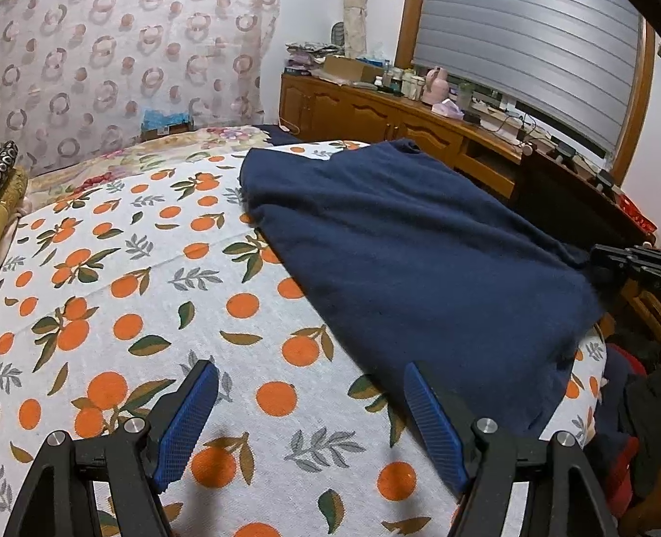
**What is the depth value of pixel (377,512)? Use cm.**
10.8 cm

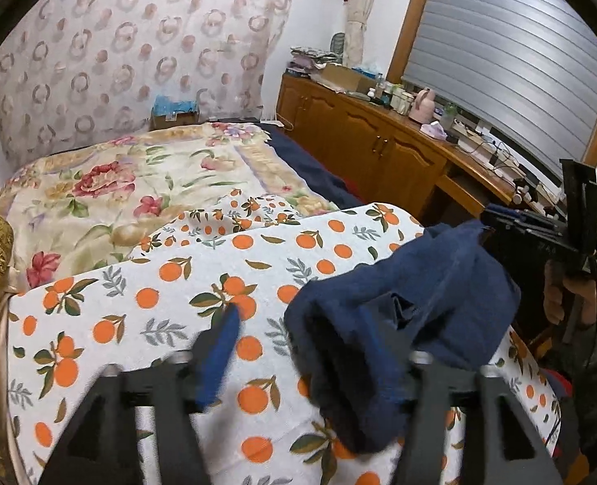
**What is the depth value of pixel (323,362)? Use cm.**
15.5 cm

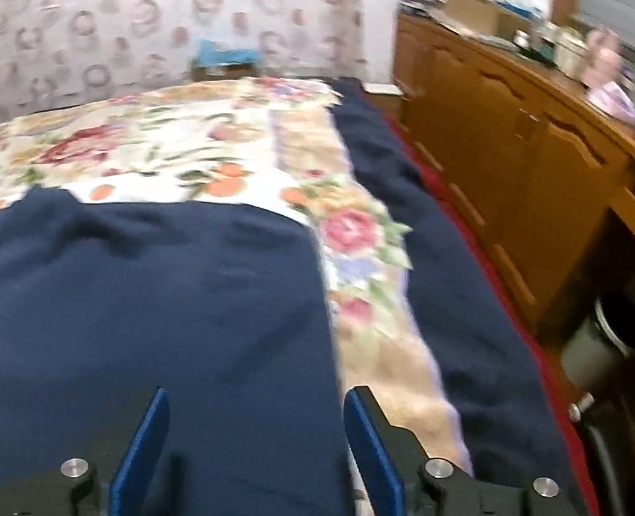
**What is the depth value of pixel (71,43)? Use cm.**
143.8 cm

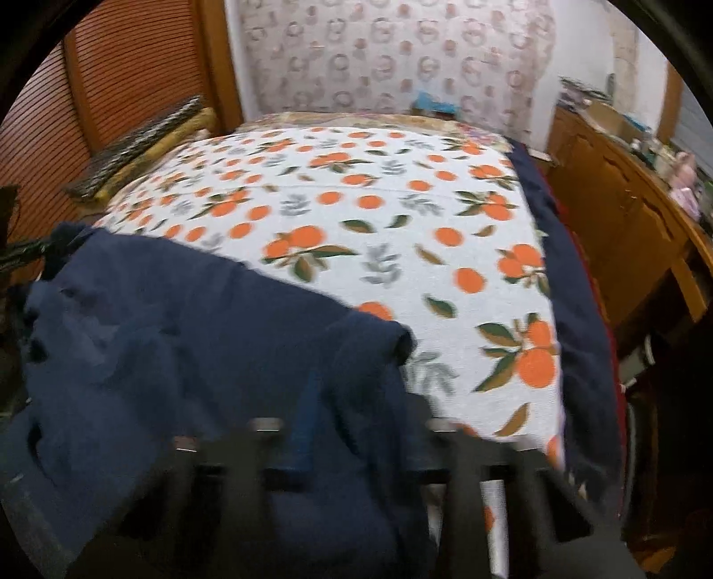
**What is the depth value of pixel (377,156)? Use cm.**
26.4 cm

